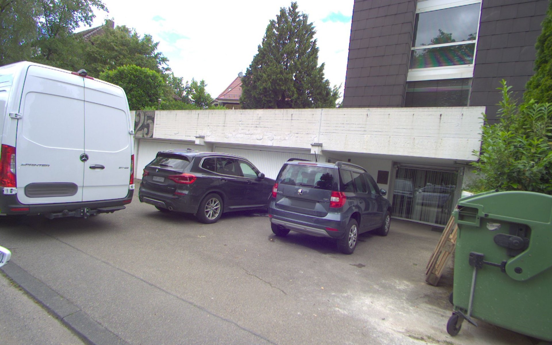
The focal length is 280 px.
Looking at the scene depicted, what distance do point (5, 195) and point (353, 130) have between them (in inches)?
314

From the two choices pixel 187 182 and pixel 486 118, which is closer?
pixel 486 118

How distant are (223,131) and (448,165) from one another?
831 cm

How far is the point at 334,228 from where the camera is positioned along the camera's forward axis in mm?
4949

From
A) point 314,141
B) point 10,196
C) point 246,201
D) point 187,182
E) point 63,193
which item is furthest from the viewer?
point 314,141

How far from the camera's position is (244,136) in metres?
11.0

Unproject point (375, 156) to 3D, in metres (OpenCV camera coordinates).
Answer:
(3.16, -0.74, 9.09)

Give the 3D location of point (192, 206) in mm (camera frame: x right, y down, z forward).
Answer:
(-1850, 549, 6181)

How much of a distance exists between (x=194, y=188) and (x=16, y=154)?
294cm

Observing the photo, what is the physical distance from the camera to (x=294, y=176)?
5.97m

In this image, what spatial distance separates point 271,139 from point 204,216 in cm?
477

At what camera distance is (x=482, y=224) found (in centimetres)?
265

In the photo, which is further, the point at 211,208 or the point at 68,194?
the point at 211,208

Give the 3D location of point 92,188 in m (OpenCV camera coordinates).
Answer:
(-3.17, 0.14, 4.87)

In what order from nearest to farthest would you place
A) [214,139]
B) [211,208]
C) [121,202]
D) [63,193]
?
[63,193], [121,202], [211,208], [214,139]

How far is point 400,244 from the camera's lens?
6650mm

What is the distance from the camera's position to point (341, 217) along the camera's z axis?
196 inches

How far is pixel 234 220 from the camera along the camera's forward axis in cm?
737

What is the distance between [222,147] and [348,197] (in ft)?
27.0

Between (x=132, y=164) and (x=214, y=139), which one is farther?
(x=214, y=139)

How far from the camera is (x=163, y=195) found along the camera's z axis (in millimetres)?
6188

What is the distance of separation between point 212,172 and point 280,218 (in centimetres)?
222

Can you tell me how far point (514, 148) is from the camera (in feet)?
12.7
